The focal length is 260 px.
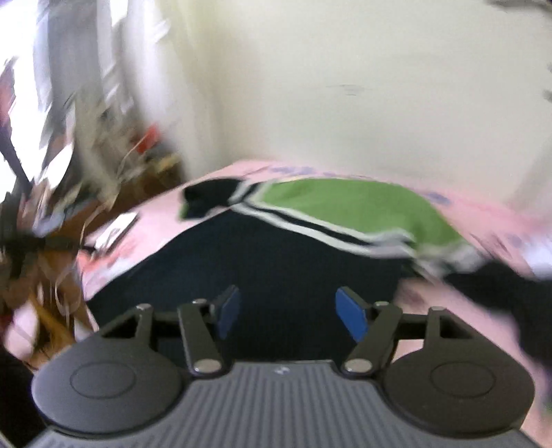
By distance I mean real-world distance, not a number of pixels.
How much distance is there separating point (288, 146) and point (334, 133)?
163 mm

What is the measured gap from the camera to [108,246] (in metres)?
0.505

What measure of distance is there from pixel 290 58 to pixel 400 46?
277 mm

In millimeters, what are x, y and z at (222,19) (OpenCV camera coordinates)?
(-190, -645, 564)

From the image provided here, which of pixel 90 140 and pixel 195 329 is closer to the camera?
pixel 195 329

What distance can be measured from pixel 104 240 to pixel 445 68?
0.823 m

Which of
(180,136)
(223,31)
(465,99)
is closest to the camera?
(465,99)

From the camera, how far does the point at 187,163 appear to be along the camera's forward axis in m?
0.879

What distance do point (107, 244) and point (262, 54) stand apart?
24.65 inches

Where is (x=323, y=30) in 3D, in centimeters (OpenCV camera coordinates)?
(8.3, -44.3, 43.4)

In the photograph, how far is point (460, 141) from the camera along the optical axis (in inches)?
14.94

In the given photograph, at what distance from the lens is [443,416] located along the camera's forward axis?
34 millimetres

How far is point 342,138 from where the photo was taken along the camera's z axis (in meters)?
0.569

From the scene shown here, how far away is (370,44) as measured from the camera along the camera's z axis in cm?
39.3

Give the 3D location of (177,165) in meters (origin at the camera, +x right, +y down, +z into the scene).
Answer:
(-0.396, -0.244, 0.871)

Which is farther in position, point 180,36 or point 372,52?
point 180,36

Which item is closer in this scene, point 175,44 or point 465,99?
point 465,99

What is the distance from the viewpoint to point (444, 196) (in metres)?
0.459

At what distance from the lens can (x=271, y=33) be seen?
0.512 meters

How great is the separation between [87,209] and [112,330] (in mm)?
877

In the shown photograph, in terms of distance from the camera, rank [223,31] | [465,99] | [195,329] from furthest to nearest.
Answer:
1. [223,31]
2. [465,99]
3. [195,329]

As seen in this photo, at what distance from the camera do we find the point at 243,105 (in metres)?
0.719

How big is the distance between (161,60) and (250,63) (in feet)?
1.107
